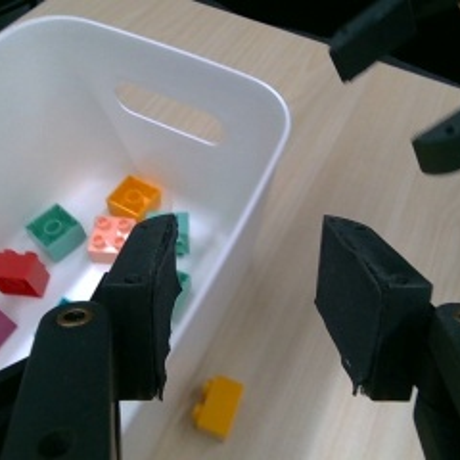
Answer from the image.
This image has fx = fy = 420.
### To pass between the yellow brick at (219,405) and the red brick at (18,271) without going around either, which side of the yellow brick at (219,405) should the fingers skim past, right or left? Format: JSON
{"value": "left"}

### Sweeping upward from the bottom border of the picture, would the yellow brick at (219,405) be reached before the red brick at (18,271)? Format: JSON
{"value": "yes"}

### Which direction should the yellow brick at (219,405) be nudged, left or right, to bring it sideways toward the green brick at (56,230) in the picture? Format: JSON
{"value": "left"}

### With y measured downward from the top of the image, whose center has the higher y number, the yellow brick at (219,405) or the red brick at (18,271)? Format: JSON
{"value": "the yellow brick"}

